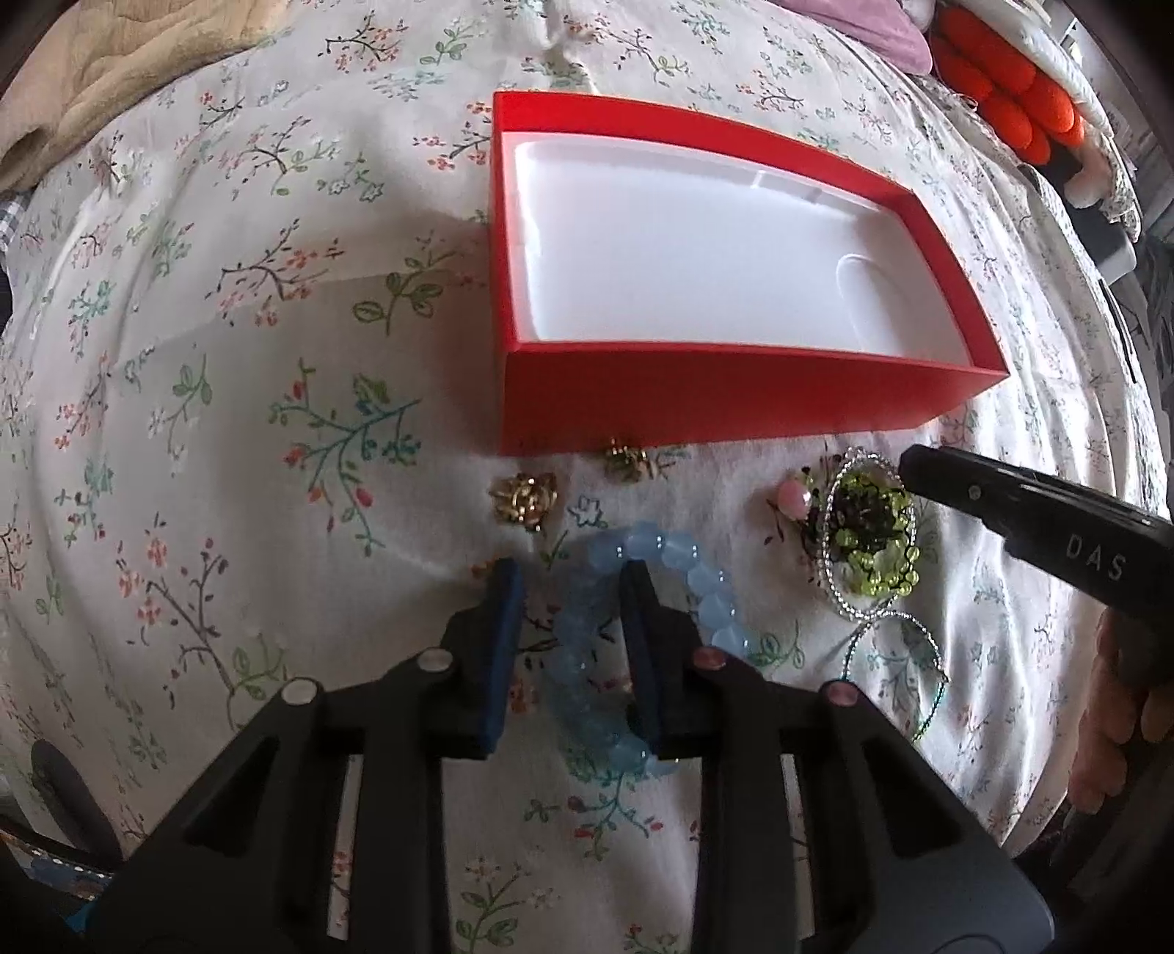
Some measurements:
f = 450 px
Query: If this photo were printed and then turned round through a half circle, which side would the pink bead at x=792, y=498 be on, left or right? Answer in JSON.
Result: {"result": "left"}
Query: Seen from the camera, which direction should I sweep my arm to get from the pink bead at x=792, y=498 over to the gold charm at x=523, y=498: right or left? Answer in JSON.
Result: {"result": "left"}
